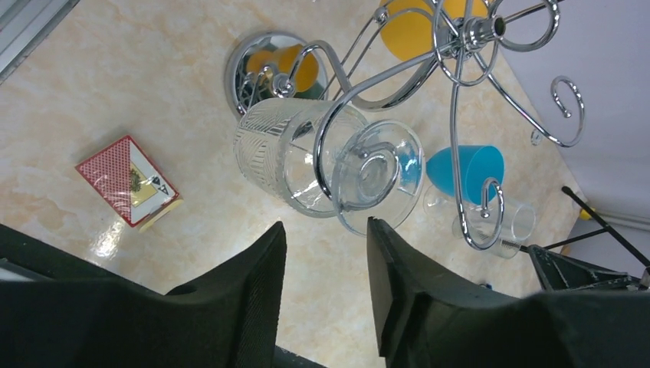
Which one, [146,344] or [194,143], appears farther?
[194,143]

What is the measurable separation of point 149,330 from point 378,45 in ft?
1.810

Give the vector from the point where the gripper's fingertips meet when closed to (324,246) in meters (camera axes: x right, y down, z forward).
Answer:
(-0.009, 0.083, 0.395)

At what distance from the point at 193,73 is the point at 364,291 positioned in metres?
0.447

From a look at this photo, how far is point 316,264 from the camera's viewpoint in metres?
0.542

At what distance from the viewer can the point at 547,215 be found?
2.801 ft

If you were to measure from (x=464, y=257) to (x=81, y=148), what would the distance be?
698 mm

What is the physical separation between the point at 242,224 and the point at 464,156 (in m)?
0.324

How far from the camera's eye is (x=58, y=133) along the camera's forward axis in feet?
1.177

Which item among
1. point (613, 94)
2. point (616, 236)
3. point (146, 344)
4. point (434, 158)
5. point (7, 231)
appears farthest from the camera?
point (616, 236)

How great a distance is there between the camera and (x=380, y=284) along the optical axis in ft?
0.403

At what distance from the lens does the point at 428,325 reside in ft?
0.225

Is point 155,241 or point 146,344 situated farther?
point 155,241

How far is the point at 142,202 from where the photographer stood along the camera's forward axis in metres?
0.389

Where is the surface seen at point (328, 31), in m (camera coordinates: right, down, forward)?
(-0.003, -0.226, 0.491)

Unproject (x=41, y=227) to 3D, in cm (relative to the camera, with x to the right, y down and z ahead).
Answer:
(-32.2, 4.8, 36.4)

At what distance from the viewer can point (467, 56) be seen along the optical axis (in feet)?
0.633

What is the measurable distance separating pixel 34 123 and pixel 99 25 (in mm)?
126

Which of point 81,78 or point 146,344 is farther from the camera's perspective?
point 81,78

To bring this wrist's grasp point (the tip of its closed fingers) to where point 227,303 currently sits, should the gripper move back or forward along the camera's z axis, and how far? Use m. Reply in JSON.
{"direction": "back", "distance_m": 0.082}

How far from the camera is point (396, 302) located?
0.323 ft

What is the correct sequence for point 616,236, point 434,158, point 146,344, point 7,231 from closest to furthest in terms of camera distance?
point 146,344, point 7,231, point 434,158, point 616,236

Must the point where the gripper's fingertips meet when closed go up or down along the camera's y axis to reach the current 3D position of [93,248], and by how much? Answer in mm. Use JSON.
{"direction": "down", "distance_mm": 58}

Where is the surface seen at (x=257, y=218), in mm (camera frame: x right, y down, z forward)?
(-106, 50, 483)

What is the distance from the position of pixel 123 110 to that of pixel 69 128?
5.7cm

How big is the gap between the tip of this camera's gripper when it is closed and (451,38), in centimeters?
12.7

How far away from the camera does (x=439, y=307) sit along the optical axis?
0.203 ft
